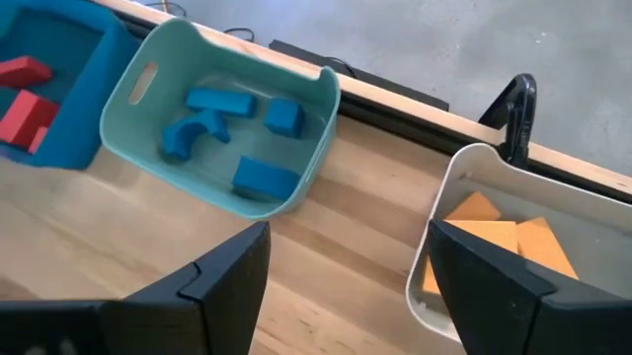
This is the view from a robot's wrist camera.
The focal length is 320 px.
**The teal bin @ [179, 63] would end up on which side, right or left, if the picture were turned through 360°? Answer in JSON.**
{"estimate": "left"}

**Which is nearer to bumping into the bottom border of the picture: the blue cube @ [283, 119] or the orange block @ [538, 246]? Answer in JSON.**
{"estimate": "the orange block"}

